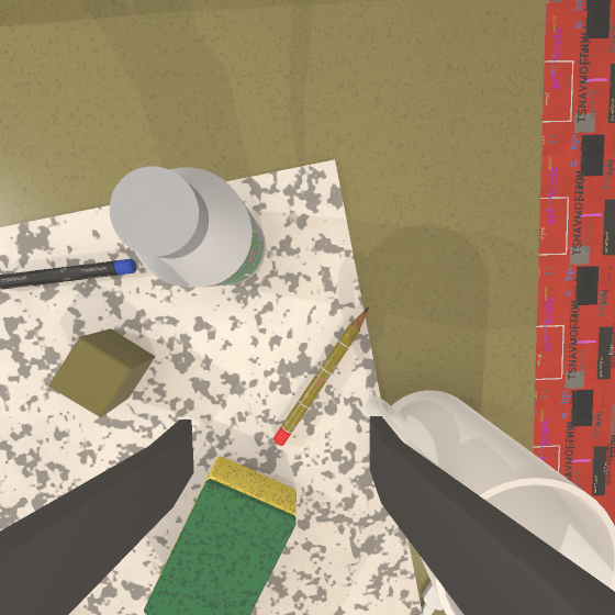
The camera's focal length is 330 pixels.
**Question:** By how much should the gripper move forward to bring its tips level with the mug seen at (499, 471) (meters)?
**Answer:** Still 0.03 m.

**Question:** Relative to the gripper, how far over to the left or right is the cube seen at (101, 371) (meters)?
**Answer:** Around 0.11 m left.

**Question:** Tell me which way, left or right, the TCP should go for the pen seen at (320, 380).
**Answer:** Hmm, right.

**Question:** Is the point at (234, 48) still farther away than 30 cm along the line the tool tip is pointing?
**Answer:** No

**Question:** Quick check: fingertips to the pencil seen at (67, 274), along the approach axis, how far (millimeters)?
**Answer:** About 111 mm, forward only.

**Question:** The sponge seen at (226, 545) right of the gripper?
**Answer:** No

